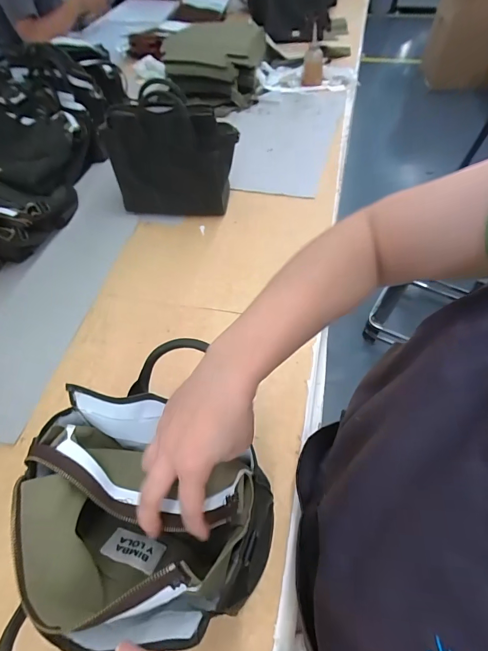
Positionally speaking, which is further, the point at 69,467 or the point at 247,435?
the point at 69,467

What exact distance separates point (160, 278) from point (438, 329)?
55.5 centimetres

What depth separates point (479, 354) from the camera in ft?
0.676

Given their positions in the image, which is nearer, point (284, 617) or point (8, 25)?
point (284, 617)

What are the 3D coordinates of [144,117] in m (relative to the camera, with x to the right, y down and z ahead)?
(-0.200, -0.418, 0.725)

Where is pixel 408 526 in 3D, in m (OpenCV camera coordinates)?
(0.090, 0.110, 0.198)

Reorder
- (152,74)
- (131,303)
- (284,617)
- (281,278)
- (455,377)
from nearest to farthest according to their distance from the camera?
(455,377), (281,278), (284,617), (131,303), (152,74)

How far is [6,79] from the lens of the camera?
0.894 m

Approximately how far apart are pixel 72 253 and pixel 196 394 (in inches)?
25.50

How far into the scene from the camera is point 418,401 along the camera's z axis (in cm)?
23.5

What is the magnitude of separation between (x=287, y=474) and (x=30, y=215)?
2.148 feet

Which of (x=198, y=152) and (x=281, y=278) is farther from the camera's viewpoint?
(x=198, y=152)

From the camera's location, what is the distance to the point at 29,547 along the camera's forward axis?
294mm

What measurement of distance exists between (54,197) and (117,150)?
18.1 cm

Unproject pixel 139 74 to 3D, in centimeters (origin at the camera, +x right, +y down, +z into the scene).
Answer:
(-36.6, -87.7, 126.4)

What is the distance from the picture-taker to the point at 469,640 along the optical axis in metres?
0.158

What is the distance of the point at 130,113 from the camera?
73.3cm

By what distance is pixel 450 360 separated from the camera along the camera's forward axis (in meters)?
0.226

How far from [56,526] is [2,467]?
0.283m

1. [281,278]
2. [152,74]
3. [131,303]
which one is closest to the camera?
[281,278]

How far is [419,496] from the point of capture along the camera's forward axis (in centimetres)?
19.7

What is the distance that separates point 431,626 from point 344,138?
3.447ft

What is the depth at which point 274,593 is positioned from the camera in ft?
1.399
